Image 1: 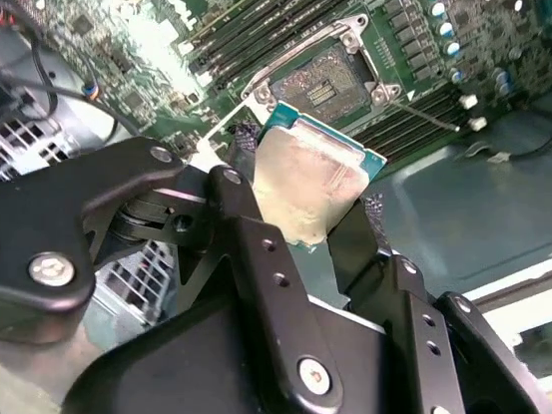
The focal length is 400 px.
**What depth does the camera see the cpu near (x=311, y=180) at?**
around 14.3cm

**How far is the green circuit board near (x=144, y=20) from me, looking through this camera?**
around 26.9cm

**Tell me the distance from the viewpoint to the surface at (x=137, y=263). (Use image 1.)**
around 34.5cm

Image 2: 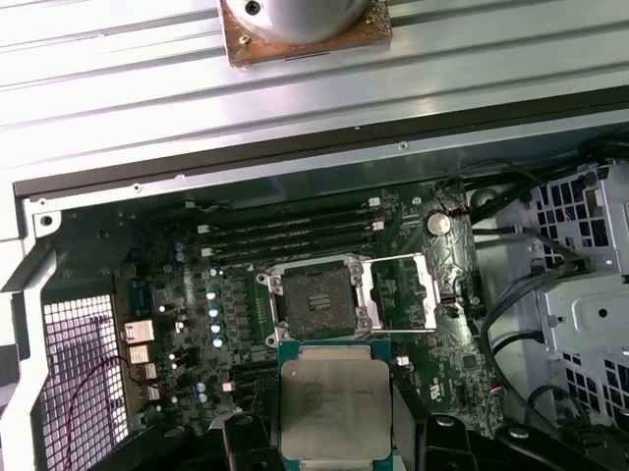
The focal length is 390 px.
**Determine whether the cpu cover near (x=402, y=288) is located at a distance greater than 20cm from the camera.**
yes

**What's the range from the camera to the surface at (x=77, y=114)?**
around 37.3cm

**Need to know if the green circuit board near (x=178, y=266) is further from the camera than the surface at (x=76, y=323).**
yes

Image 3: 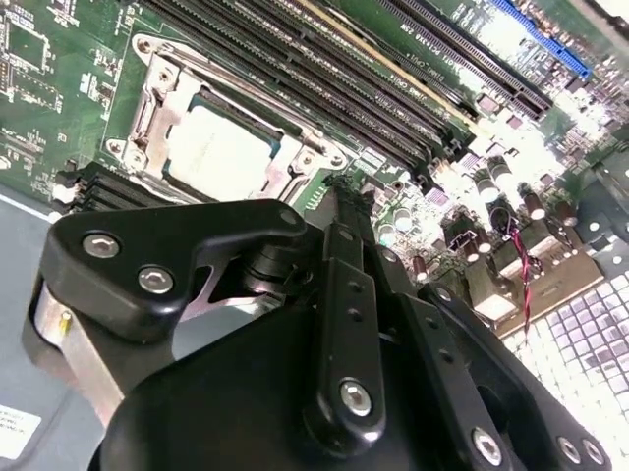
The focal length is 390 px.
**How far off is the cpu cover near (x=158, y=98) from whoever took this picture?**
around 16.9cm

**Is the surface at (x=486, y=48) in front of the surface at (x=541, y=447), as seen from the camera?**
no

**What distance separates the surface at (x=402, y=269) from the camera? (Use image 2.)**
around 34.2cm

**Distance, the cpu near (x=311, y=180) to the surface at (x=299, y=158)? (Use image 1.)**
around 1.0cm

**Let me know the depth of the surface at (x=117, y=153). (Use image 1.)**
around 9.5cm

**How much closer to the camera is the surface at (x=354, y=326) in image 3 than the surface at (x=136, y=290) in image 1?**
25.0cm

